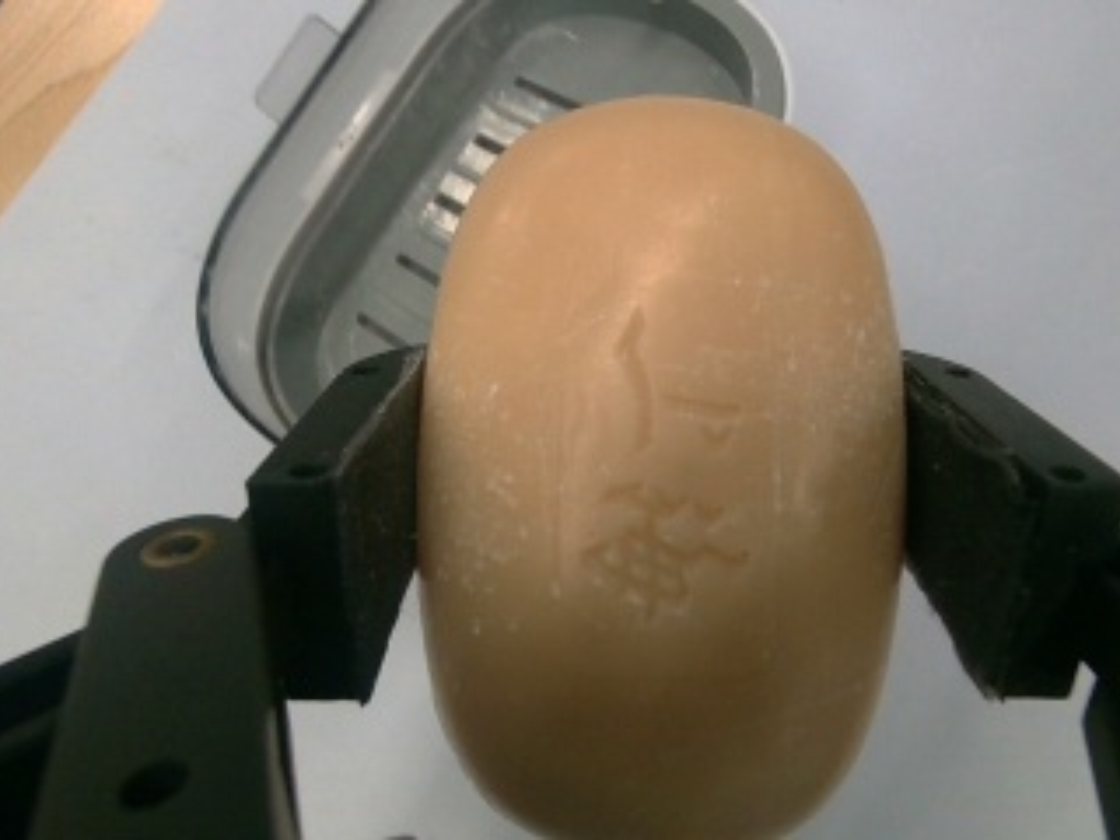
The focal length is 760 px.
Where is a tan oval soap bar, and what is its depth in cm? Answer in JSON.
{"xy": [663, 414], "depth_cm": 8.1}
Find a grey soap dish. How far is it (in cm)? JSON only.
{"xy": [449, 75], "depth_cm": 17.4}
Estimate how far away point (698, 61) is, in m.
0.183
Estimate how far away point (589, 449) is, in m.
0.081
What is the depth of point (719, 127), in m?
0.095
